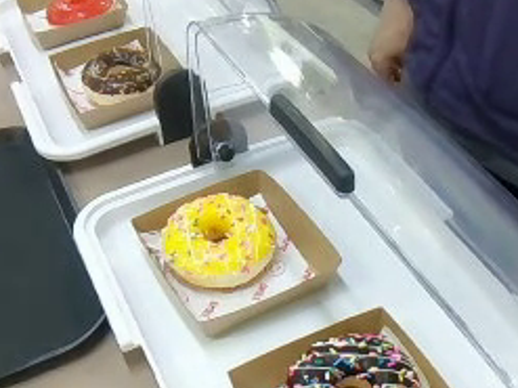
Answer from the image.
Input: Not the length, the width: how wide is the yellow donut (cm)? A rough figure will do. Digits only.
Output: 9
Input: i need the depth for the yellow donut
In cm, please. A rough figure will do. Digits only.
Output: 64
